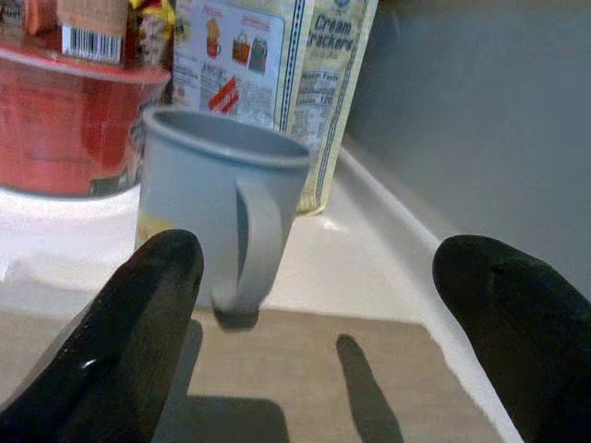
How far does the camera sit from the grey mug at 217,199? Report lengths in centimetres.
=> Approximately 14.4 centimetres.
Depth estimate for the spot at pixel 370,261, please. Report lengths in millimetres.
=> Approximately 262 millimetres.
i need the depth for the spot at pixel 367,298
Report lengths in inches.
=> Approximately 8.6 inches.
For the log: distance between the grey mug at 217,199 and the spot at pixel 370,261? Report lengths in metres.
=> Approximately 0.149 metres.
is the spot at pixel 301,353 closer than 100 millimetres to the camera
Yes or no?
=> No.
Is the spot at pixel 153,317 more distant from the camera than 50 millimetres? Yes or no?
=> Yes.
